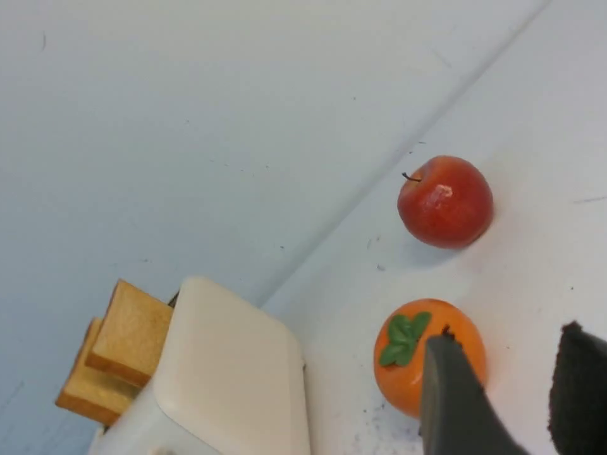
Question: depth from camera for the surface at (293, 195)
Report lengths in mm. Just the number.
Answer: 836

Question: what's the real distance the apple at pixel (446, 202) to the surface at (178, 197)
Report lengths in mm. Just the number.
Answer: 455

